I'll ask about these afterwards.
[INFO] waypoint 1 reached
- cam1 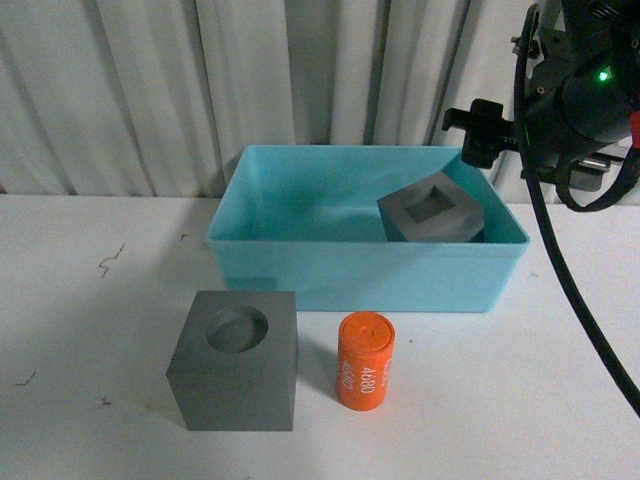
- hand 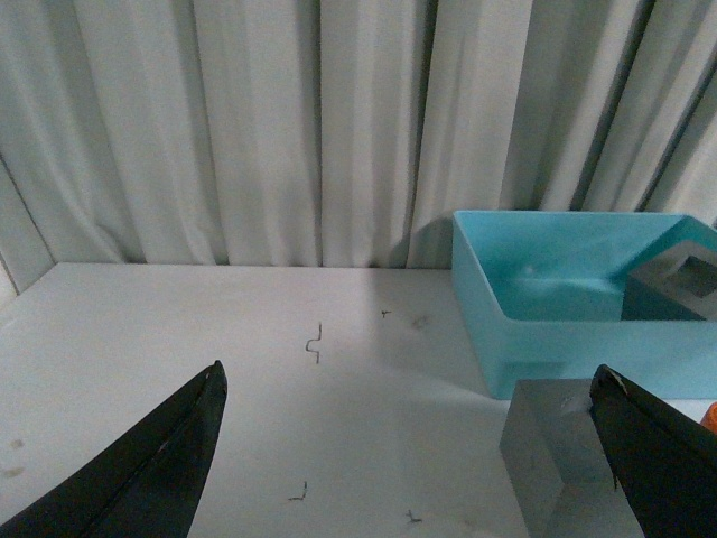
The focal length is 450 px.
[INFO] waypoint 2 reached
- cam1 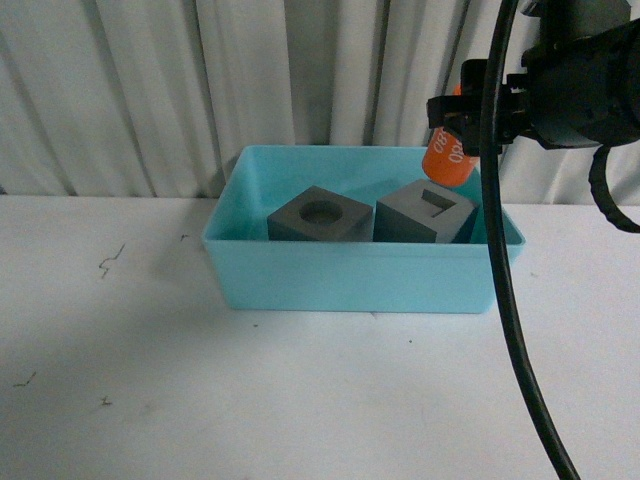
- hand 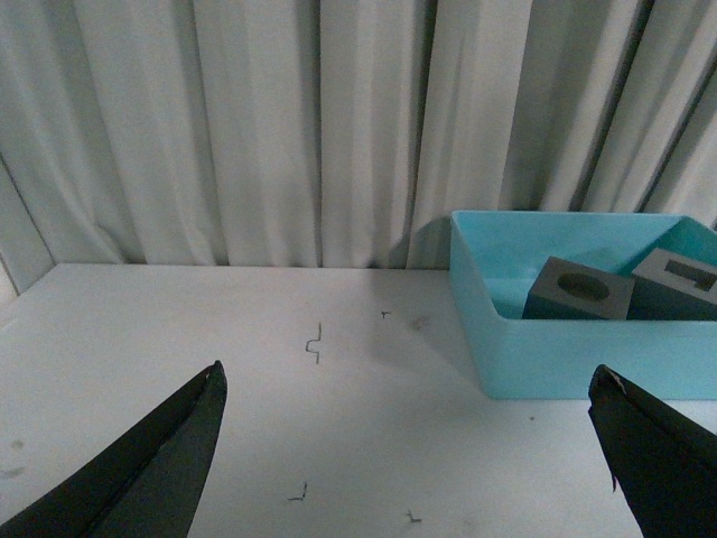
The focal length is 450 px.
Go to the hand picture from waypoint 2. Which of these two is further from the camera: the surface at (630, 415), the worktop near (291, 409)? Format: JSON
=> {"value": "worktop near (291, 409)"}
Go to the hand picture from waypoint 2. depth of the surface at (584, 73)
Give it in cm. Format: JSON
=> {"value_cm": 49.4}
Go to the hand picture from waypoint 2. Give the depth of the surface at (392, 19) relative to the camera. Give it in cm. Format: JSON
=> {"value_cm": 46.1}
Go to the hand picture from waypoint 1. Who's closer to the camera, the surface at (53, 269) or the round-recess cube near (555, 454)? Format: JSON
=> {"value": "round-recess cube near (555, 454)"}
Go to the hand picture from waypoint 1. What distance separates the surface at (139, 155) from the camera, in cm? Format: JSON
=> {"value_cm": 54.0}
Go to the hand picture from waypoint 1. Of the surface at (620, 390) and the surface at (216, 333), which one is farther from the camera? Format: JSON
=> {"value": "surface at (216, 333)"}
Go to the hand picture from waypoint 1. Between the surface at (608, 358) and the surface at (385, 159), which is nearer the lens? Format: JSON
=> {"value": "surface at (608, 358)"}
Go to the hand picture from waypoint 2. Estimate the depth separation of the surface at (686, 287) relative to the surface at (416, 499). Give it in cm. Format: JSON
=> {"value_cm": 10.9}
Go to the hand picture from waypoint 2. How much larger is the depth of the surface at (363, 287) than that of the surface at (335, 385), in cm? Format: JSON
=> {"value_cm": 15.0}
